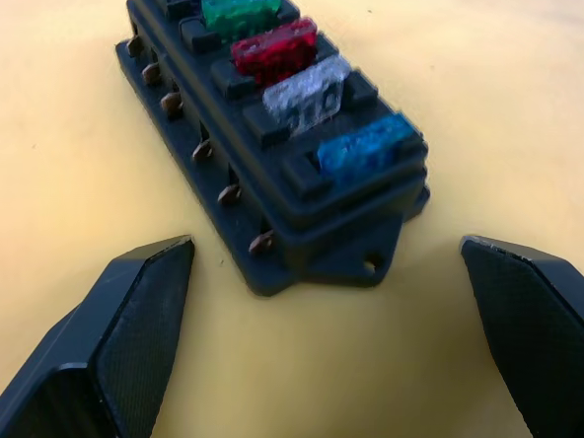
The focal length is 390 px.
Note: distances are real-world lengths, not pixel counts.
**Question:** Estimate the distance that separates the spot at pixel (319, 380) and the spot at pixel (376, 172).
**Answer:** 4.8 cm

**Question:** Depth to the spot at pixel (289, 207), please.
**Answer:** 8.0 cm

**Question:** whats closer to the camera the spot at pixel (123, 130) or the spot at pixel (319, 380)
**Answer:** The spot at pixel (319, 380)

